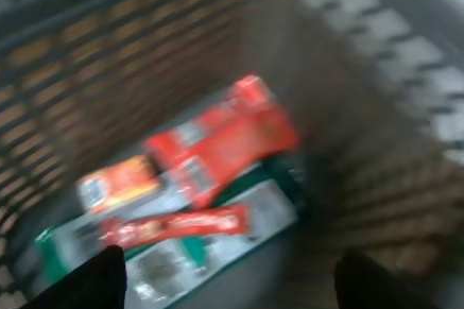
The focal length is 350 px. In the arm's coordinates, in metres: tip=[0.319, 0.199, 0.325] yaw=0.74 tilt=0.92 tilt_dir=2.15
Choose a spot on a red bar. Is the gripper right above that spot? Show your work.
Red bar: pixel (174, 228)
Where the gripper would land: (171, 294)
Gap right in the picture ≈ -0.002 m
Gap up in the picture ≈ 0.066 m
Picture right, in the arm's axes = (cos(yaw), sin(yaw)) = (cos(0.74), sin(0.74)) = (0.738, 0.674)
Picture up, in the arm's axes = (-sin(yaw), cos(yaw)) = (-0.674, 0.738)
Move = gap right · picture right + gap up · picture up = -0.002 · (0.738, 0.674) + 0.066 · (-0.674, 0.738) = (-0.046, 0.047) m
Target = tip + move = (0.319, 0.199) + (-0.046, 0.047) = (0.273, 0.246) m
Length of the move = √((-0.046)² + 0.047²) = 0.066 m
Lined up (within 0.02 m)? 0.066 ≥ 0.02, so no
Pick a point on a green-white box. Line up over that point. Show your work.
Green-white box: pixel (257, 218)
Where the gripper would land: (171, 294)
Gap right in the picture ≈ 0.095 m
Gap up in the picture ≈ 0.085 m
Picture right, in the arm's axes = (cos(yaw), sin(yaw)) = (cos(0.74), sin(0.74)) = (0.738, 0.674)
Picture up, in the arm's axes = (-sin(yaw), cos(yaw)) = (-0.674, 0.738)
Move = gap right · picture right + gap up · picture up = 0.095 · (0.738, 0.674) + 0.085 · (-0.674, 0.738) = (0.013, 0.127) m
Target = tip + move = (0.319, 0.199) + (0.013, 0.127) = (0.332, 0.326) m
Length of the move = √(0.013² + 0.127²) = 0.128 m
Lined up to begin with (within 0.02 m)? 0.128 ≥ 0.02, so no
